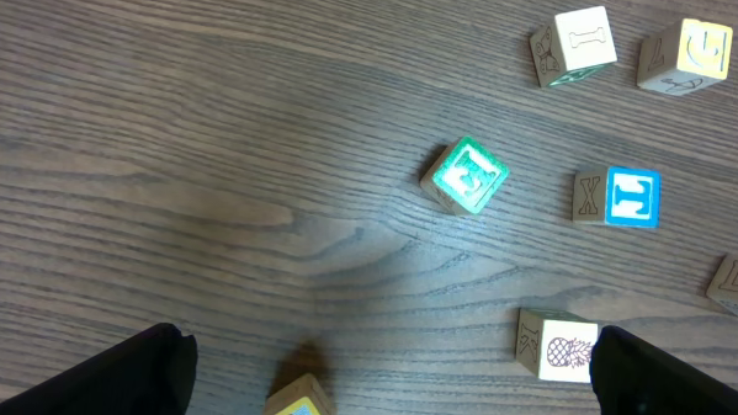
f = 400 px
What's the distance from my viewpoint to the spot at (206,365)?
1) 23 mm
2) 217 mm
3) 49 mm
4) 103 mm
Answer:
2)
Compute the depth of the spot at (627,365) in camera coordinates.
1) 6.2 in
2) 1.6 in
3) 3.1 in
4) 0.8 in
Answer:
3)
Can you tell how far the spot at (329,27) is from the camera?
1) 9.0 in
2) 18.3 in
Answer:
1)
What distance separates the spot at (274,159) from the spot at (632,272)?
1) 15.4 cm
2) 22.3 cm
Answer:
2)
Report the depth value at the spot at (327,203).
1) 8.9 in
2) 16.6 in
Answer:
1)
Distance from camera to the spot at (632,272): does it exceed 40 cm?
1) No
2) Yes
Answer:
1)
